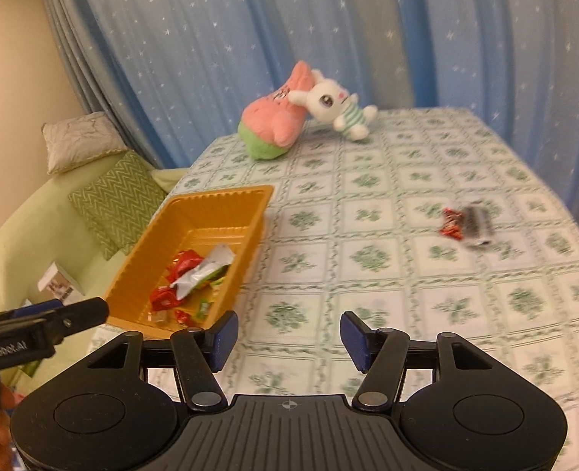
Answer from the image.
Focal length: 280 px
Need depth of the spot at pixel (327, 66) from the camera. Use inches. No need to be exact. 31 inches
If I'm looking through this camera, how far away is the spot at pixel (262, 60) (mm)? 870 millimeters
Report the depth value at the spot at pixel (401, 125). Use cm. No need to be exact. 63 centimeters
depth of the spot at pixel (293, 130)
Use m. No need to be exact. 0.55 meters
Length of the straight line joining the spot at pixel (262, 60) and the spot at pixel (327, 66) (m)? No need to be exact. 0.24 meters
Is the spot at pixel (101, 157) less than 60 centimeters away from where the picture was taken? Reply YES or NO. NO
